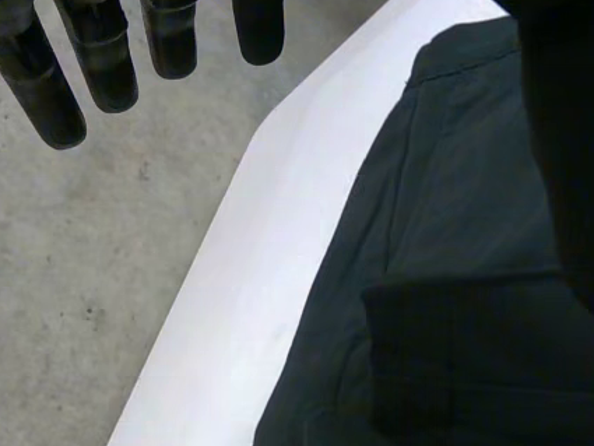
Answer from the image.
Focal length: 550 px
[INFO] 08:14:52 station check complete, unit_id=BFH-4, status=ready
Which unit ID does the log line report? The log line reports unit ID BFH-4.
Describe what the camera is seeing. A dark garment with a pocket lies on a white surface above a grey, speckled floor, with black robotic fingers reaching in from the top.
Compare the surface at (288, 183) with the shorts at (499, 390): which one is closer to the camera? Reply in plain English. Of the surface at (288, 183) and the shorts at (499, 390), the one in front from the camera's view is the shorts at (499, 390).
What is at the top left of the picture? Those are the black fingers of a robotic hand.
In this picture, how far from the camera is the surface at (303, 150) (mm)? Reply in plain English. From the lens, the surface at (303, 150) is about 581 mm away.
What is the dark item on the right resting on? A plain white surface
